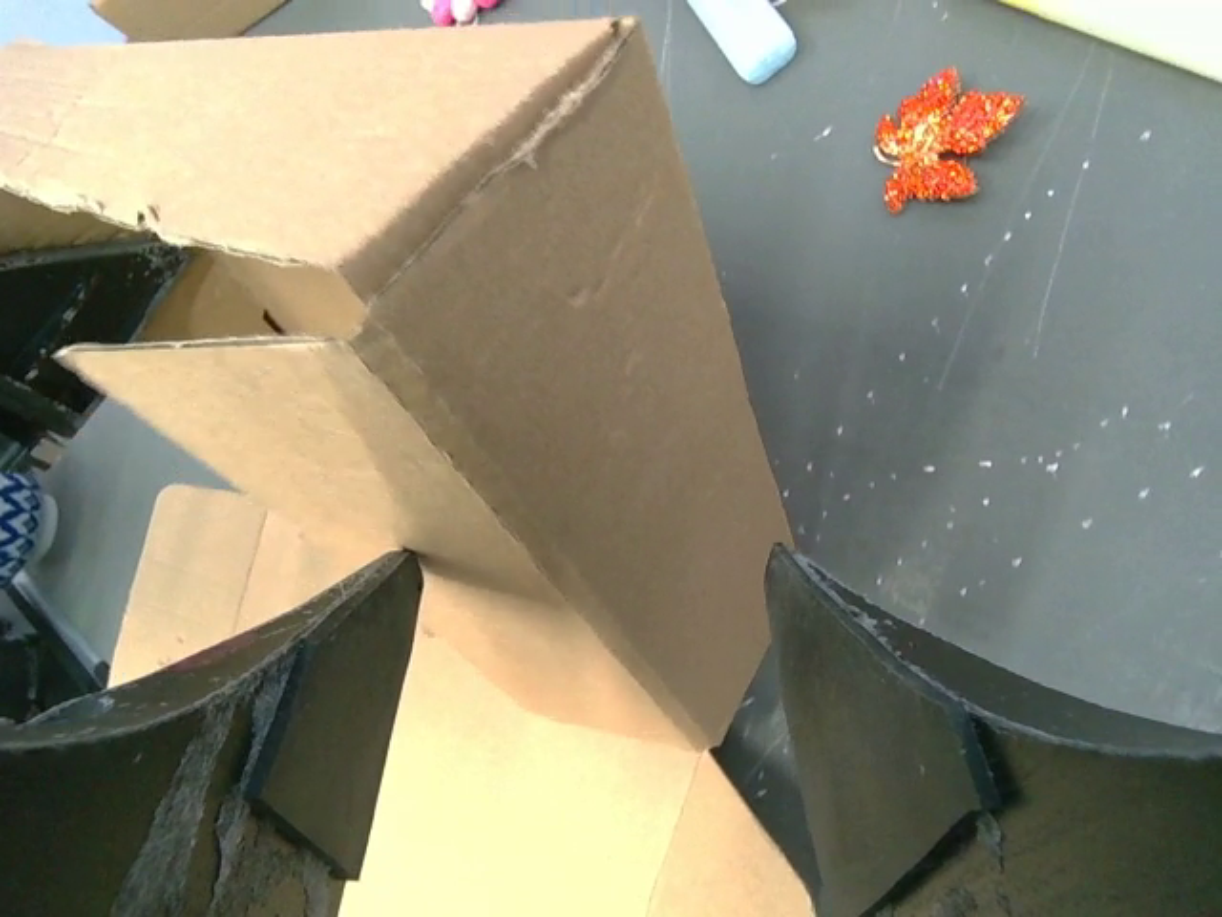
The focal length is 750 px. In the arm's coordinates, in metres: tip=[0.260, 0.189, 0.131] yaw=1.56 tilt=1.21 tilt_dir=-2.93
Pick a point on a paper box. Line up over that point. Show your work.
Paper box: at (443, 339)
Spot straight below the gripper: (592, 566)
Offset right in the picture ≈ 0.017 m (measured in the arm's xy plane; from this camera angle, the point appears left of the landing spot)
Offset up in the picture ≈ 0.019 m
Picture right, in the arm's axes = (cos(yaw), sin(yaw)) = (cos(1.56), sin(1.56)) = (0.011, 1.000)
Picture up, in the arm's axes = (-sin(yaw), cos(yaw)) = (-1.000, 0.011)
Move = offset right × picture right + offset up × picture up = 0.017 × (0.011, 1.000) + 0.019 × (-1.000, 0.011) = (-0.019, 0.017) m
Target = tip + move = (0.260, 0.189) + (-0.019, 0.017) = (0.241, 0.206) m
Distance to move = √((-0.019)² + 0.017²) = 0.025 m
Lined up before the move (within 0.02 m)? 0.025 ≥ 0.02, so no
